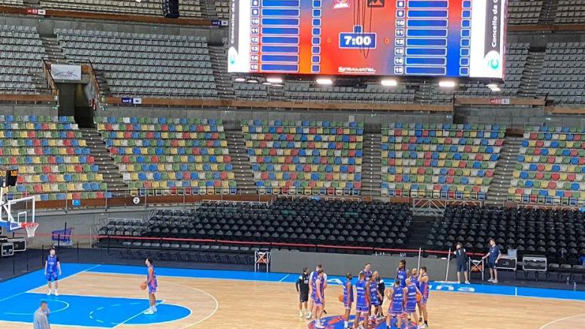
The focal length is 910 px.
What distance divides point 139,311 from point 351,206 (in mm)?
12897

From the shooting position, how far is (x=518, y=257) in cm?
3143

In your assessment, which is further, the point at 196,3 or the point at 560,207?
the point at 196,3

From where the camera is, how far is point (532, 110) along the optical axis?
42.5m

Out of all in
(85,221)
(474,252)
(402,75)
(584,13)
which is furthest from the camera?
(584,13)

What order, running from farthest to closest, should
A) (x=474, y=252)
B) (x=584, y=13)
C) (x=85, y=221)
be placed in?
(x=584, y=13)
(x=85, y=221)
(x=474, y=252)

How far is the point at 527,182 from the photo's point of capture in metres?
40.0

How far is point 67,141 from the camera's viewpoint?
41.4 meters

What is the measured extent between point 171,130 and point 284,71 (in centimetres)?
1983

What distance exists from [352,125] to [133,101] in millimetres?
10622

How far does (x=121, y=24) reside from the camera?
46527 millimetres

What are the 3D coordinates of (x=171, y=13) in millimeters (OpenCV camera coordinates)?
(-4949, -6216, 37424)

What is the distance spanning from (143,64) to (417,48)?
24.3 meters

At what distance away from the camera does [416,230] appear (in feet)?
117

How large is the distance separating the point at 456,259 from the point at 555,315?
19.1ft

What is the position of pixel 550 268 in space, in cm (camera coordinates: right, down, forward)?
(883, 355, 3060)

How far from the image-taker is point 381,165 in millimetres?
42516

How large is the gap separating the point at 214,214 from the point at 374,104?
11.4 m

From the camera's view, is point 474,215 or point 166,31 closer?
point 474,215

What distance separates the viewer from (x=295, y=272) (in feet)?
106

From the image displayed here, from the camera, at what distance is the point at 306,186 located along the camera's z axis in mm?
41761

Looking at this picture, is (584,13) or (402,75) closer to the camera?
(402,75)

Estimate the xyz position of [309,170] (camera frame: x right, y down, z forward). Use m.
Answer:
(0.79, 0.30, 42.44)
